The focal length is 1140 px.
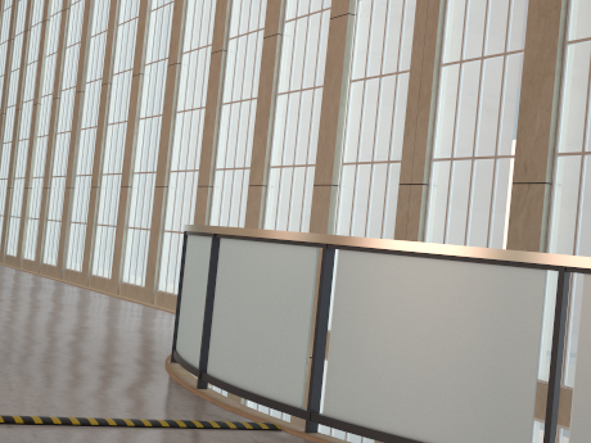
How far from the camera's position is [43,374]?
1219 centimetres

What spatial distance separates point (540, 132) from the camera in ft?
56.3

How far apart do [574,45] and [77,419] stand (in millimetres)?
10446

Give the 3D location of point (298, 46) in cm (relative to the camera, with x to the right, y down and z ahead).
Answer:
(7, -390, 2526)

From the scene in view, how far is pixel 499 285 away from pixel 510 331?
36 cm

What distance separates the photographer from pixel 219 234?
39.5 ft

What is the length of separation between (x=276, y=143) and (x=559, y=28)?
987cm

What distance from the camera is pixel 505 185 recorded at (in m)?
18.0

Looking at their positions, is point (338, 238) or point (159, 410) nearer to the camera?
point (338, 238)

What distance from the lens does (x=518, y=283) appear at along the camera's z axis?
8547 millimetres

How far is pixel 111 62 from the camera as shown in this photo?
37.7 m

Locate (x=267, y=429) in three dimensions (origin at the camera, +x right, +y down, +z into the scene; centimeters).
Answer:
(-25, 183, 1004)

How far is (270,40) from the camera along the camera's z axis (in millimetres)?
26300

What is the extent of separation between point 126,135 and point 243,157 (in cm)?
897

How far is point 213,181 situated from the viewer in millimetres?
28845

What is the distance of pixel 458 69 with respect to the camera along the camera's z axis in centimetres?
1955

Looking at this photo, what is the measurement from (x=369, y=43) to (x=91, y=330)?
328 inches

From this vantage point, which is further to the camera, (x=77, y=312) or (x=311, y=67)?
(x=311, y=67)

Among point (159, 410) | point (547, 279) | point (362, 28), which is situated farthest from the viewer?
point (362, 28)

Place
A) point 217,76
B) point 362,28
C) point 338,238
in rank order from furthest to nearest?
point 217,76, point 362,28, point 338,238

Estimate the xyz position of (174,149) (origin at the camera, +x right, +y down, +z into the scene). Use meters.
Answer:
(-3.41, -2.02, 31.82)

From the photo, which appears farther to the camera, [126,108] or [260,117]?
[126,108]

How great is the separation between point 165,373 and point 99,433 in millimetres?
4348
